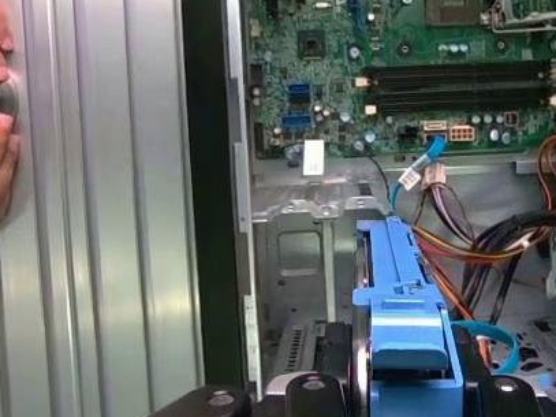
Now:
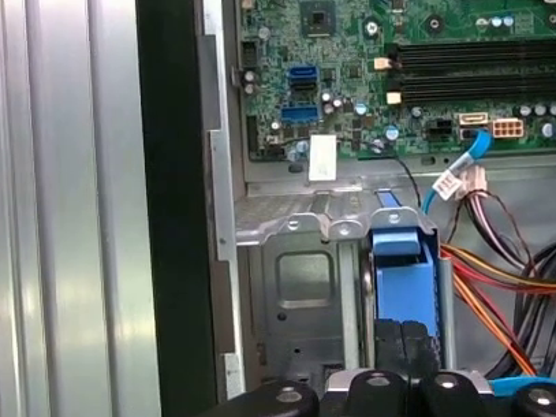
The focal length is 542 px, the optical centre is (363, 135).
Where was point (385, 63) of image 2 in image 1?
[365, 82]
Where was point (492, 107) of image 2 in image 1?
[450, 116]
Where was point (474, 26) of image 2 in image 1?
[437, 51]
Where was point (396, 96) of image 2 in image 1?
[373, 108]
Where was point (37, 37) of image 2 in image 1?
[85, 56]
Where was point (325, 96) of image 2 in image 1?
[317, 107]
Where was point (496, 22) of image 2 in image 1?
[454, 48]
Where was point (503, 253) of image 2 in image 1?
[457, 233]
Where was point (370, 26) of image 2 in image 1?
[353, 51]
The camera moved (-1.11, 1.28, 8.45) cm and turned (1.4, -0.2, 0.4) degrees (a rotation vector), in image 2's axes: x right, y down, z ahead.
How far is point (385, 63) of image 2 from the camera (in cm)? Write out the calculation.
Match in image 1: (365, 82)
Lens distortion: small
With the camera's turn undone = (365, 82) rotated by (-1.4, 0.2, -0.4) degrees = (367, 95)
Disparity in y = 95 − 63 = 32 px
Pixels from centre = 95 − 135 = -40 px
Depth = (focal length × move down − pixels from centre × move ahead) / disparity = (542 × 1.28 − (-40) × 8.45) / 32 = (693.76 − (-338)) / 32 = 1031.76 / 32 = 32.2 cm
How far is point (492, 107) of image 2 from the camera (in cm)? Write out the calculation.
Match in image 1: (450, 116)
Lens distortion: small
With the camera's turn undone = (450, 116) rotated by (-1.4, 0.2, -0.4) degrees = (452, 129)
Disparity in x = 452 − 492 = -40 px
Pixels from centre = 452 − 363 = 89 px
Depth = (focal length × move right − pixels from centre × move ahead) / disparity = (542 × (-1.11) − 89 × 8.45) / (-40) = (-601.62 − 752.05) / (-40) = -1353.67 / (-40) = 33.8 cm
